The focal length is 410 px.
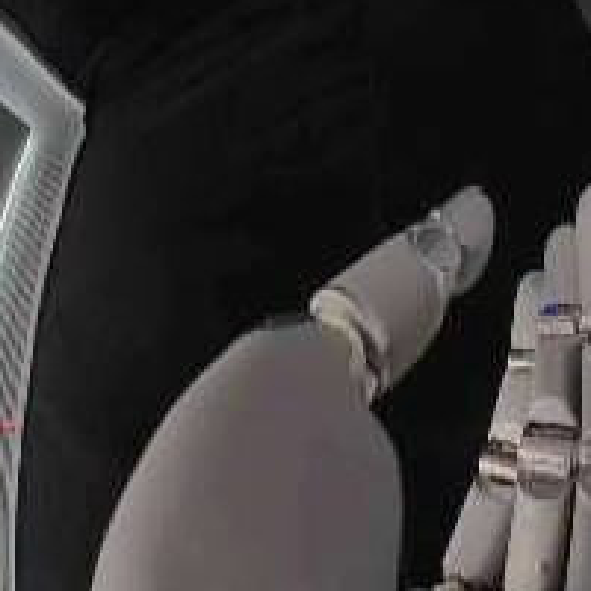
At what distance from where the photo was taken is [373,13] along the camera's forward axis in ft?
3.211

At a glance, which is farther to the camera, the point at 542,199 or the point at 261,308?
the point at 261,308

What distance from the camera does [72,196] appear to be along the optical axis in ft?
5.360

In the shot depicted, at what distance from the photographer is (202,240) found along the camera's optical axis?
104.0 centimetres

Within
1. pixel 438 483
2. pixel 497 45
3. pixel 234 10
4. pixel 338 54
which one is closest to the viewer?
pixel 438 483

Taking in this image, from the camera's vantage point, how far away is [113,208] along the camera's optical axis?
1.370 meters

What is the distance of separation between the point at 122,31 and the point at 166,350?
117.9cm

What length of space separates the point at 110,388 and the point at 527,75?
1.199 metres

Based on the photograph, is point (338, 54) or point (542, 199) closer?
point (542, 199)

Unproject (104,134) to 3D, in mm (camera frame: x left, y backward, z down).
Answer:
(810, -1615, -536)

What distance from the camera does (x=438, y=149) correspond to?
0.751 meters

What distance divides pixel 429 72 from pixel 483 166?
251 mm

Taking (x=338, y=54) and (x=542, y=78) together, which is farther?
(x=338, y=54)

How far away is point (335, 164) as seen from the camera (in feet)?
2.876

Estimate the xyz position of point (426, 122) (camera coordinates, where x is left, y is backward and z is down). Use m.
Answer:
(-0.255, -0.785, -0.292)

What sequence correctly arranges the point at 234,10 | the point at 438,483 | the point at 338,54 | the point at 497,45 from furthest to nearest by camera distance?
the point at 234,10 → the point at 338,54 → the point at 497,45 → the point at 438,483

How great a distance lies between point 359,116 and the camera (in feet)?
2.901

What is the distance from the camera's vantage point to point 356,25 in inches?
39.20

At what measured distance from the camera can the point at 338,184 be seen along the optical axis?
2.806 feet

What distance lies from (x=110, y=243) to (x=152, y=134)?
31.9 cm

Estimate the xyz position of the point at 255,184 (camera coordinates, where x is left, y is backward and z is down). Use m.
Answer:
(0.101, -0.991, -0.213)

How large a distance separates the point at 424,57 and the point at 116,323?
3.239 feet

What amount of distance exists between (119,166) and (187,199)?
0.495 meters
